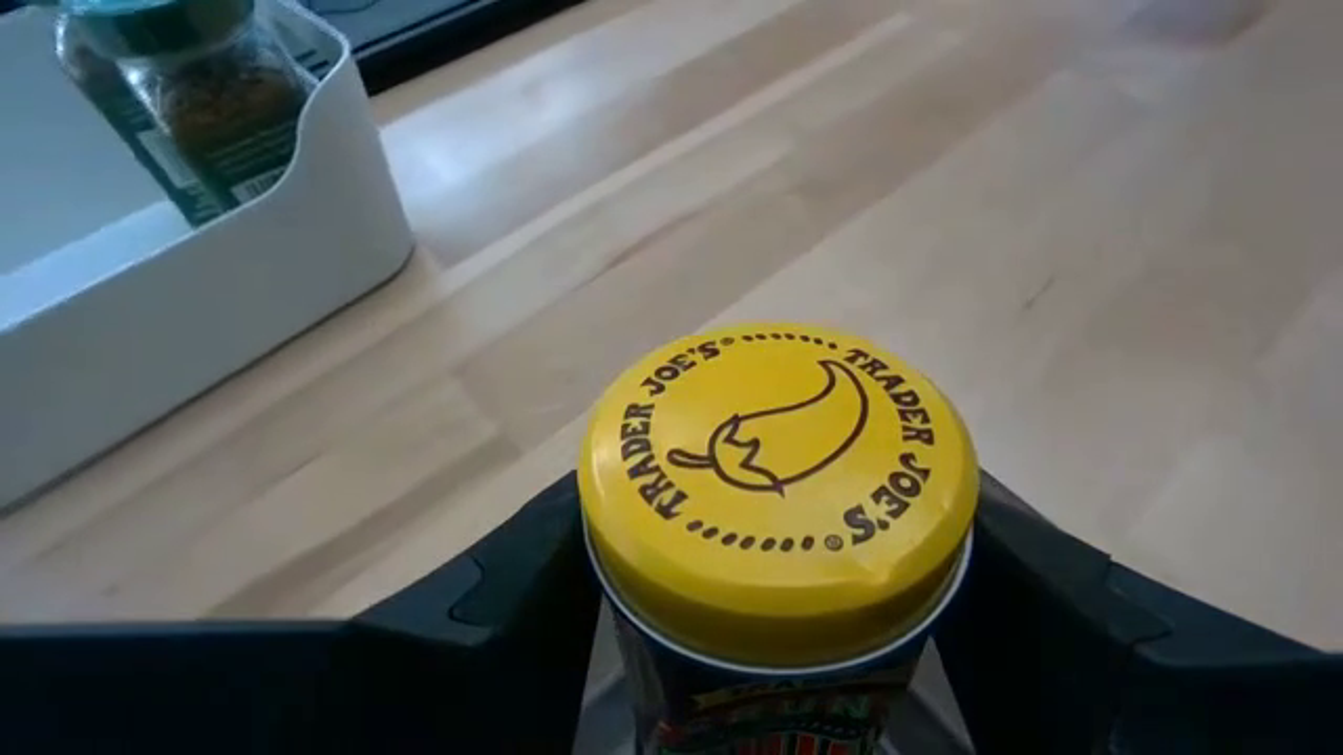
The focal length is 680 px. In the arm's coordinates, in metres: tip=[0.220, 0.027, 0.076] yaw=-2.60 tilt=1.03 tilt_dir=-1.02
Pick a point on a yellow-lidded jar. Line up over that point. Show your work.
Yellow-lidded jar: at (777, 466)
Where the gripper would land: (740, 502)
Offset right in the picture ≈ 0.003 m
Offset up in the picture ≈ -0.011 m (as if seen from straight overhead; perspective puts the point's pixel above the landing spot)
Picture right, in the arm's axes = (cos(yaw), sin(yaw)) = (cos(-2.60), sin(-2.60)) = (-0.857, -0.516)
Picture up, in the arm's axes = (-sin(yaw), cos(yaw)) = (0.516, -0.857)
Move = offset right × picture right + offset up × picture up = 0.003 × (-0.857, -0.516) + (-0.011) × (0.516, -0.857) = (-0.008, 0.008) m
New position = tip + move = (0.220, 0.027) + (-0.008, 0.008) = (0.212, 0.035) m
Distance to move = √((-0.008)² + 0.008²) = 0.011 m
Lined up before moving (within 0.02 m)? 0.011 < 0.02, so yes
